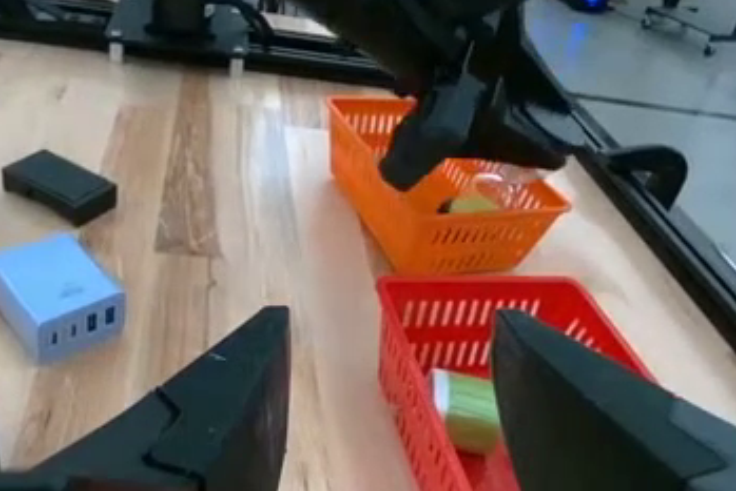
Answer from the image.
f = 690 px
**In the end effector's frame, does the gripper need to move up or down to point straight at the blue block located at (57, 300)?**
down

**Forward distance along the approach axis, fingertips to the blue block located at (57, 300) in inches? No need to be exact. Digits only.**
7

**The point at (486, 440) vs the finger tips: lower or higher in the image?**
Lower

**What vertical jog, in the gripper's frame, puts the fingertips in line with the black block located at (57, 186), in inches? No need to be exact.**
down 3

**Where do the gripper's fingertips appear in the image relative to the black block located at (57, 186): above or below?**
Below

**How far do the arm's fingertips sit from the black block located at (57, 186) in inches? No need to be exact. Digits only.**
14

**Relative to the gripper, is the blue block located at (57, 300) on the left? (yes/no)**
Yes

